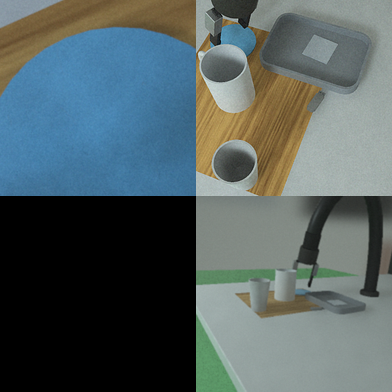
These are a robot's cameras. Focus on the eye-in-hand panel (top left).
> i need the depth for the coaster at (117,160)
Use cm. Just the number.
12.4
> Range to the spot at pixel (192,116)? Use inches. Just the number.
4.8
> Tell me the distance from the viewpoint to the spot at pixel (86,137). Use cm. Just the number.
12.5
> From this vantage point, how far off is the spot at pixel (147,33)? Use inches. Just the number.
4.8
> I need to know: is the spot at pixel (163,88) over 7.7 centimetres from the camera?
yes
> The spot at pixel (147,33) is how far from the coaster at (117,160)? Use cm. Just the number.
4.7
